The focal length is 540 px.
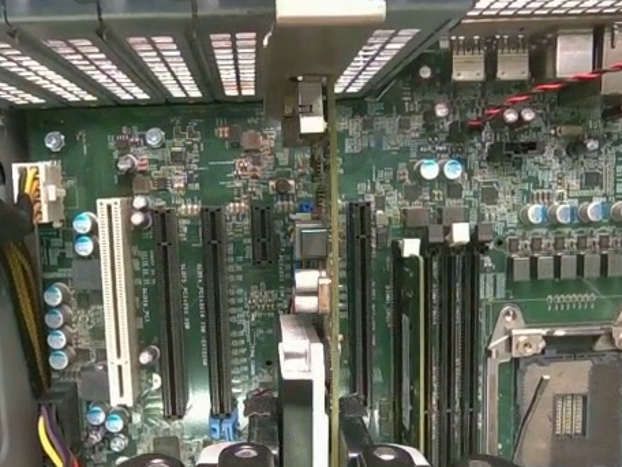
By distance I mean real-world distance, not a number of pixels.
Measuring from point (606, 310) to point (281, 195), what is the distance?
0.504 ft

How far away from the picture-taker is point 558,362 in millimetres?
244

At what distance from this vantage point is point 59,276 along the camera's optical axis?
8.67 inches

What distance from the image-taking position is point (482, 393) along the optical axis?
0.242 meters

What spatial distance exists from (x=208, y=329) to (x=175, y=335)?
14 mm

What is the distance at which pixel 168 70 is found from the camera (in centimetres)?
16.5

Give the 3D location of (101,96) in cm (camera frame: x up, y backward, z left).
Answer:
(5.1, -19.7, 7.8)

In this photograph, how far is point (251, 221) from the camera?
0.724ft

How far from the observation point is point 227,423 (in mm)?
222

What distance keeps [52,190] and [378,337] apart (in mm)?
147

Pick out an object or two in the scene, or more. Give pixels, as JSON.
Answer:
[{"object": "gpu", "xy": [304, 374]}]

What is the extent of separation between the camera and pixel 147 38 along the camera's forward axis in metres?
0.131

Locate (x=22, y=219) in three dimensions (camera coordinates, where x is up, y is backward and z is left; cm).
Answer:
(0.5, -16.7, 9.3)

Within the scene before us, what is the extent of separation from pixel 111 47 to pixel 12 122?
0.106 meters

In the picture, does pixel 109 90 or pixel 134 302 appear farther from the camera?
pixel 134 302

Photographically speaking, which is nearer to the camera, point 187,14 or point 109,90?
point 187,14

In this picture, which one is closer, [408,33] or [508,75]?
[408,33]

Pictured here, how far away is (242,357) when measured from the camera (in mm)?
231
